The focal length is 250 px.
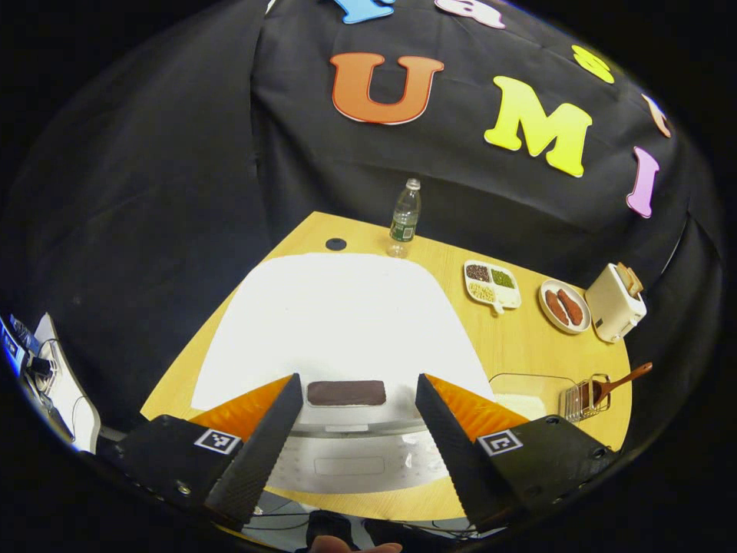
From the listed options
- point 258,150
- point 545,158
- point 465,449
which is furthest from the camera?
point 258,150

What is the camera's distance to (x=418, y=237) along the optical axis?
717mm

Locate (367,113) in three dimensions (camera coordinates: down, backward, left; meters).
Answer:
(-0.541, -0.566, 0.003)

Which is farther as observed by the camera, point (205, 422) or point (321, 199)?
point (321, 199)

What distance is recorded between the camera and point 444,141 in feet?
1.897

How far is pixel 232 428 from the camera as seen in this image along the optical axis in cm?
7.9

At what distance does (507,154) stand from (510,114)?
14.9 centimetres

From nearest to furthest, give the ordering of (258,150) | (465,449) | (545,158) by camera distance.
(465,449)
(545,158)
(258,150)

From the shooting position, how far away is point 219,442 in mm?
60

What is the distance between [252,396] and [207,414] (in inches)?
1.33

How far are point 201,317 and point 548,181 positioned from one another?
1.312 m

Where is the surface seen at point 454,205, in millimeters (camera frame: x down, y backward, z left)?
(-249, -693, -265)

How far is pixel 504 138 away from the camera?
51.9cm

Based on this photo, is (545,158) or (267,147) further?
(267,147)

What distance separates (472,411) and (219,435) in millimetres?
122

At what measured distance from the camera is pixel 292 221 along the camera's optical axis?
2.880ft

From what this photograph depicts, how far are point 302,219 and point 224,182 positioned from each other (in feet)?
1.095

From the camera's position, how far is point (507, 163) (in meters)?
0.565

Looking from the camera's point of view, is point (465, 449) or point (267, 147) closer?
point (465, 449)

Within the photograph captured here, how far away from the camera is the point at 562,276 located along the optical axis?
2.413 feet

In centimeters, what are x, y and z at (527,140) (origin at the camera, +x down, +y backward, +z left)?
(-45.2, -49.6, -46.1)

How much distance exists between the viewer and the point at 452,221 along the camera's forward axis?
0.730 meters

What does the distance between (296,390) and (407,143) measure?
28.22 inches
